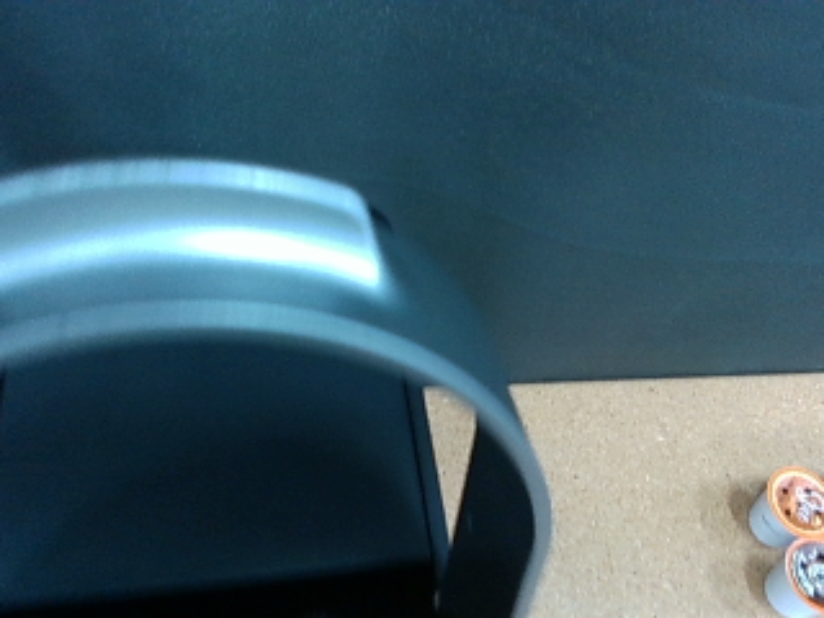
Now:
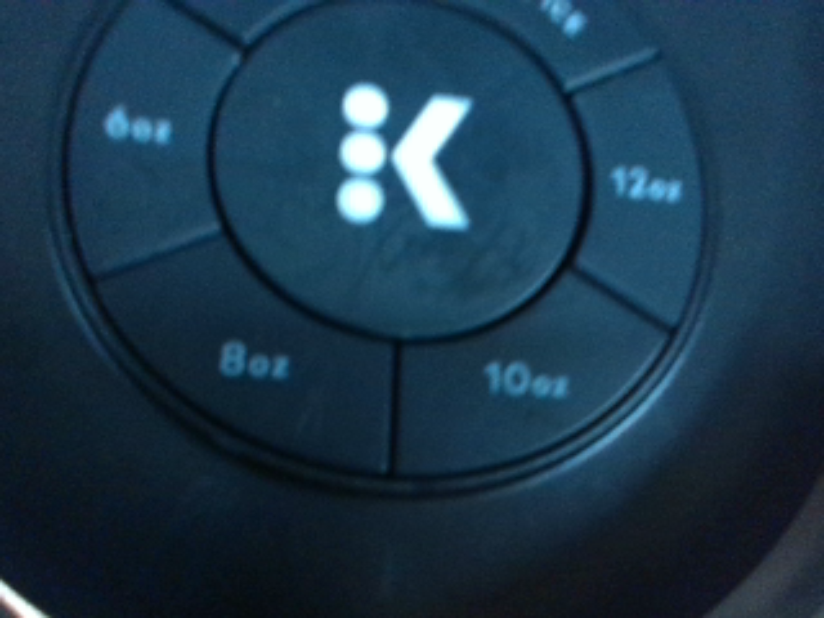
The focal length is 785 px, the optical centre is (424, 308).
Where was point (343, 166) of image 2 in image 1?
out of view
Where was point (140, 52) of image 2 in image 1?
out of view
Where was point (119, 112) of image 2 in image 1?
out of view
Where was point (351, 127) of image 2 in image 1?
out of view
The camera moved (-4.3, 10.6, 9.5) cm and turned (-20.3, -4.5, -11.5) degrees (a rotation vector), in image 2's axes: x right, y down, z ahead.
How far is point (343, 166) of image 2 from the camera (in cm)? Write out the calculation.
Match in image 1: out of view, so can't triangulate
Depth ≈ 8.1 cm
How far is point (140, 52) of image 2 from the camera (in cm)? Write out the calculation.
Match in image 1: out of view, so can't triangulate
Depth ≈ 8.0 cm
